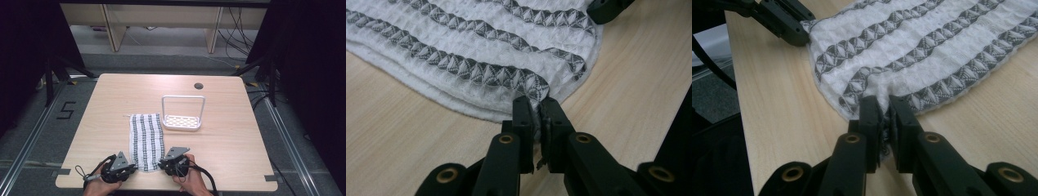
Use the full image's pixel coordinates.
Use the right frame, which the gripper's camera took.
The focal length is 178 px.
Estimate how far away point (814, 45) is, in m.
0.136
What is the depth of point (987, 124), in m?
0.106
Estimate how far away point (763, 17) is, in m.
0.134
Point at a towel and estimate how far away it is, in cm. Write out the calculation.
Position in the image: (920, 45)
Edge pixels: (812, 63), (1022, 45)
Size in the image = sqrt((1022 - 812)^2 + (63 - 45)^2) = 211 px
Actual size ≈ 13.8 cm
Distance from the camera = focal length * actual size / size in the image = 178 * 13.8 / 211 = 11.6 cm
